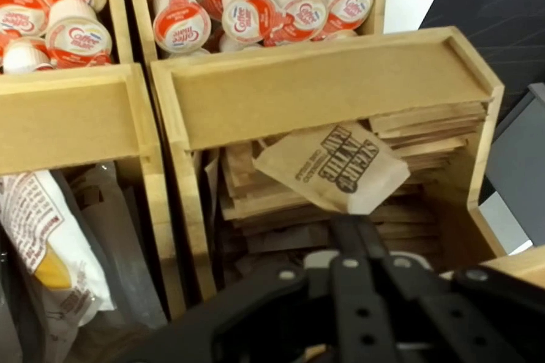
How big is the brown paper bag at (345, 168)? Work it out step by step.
True span ~ 5.0 cm
Endpoints: (288, 134), (389, 195)
Span in the image = sqrt((389 - 288)**2 + (195 - 134)**2) = 118 px
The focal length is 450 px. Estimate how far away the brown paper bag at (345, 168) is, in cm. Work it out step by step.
Distance = focal length * true span / span in the image = 450 * 5.0 / 118 = 19.1 cm
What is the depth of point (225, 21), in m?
0.275
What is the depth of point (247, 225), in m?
0.247
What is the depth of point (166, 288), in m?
0.212
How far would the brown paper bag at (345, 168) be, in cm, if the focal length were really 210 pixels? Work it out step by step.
Distance = focal length * true span / span in the image = 210 * 5.0 / 118 = 8.9 cm
